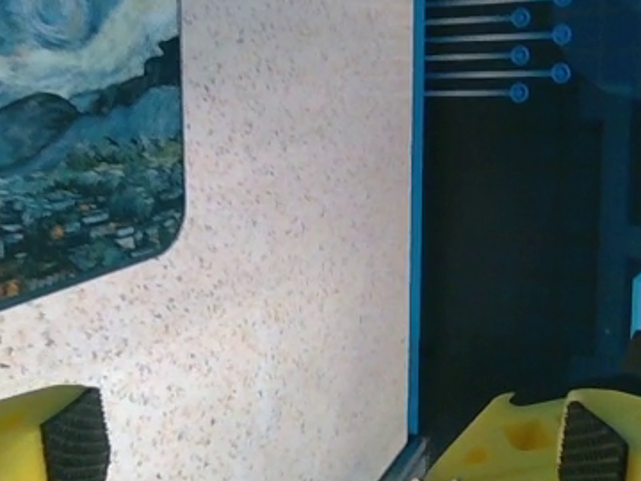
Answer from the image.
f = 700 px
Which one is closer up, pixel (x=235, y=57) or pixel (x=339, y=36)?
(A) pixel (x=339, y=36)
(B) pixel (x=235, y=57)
B

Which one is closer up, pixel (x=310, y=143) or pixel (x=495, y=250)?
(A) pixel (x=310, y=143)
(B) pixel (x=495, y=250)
A

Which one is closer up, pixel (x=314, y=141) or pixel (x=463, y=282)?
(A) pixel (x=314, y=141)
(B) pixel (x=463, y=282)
A

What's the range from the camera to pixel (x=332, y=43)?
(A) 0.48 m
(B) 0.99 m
A

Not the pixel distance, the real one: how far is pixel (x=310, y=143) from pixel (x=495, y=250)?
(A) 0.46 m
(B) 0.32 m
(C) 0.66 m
B

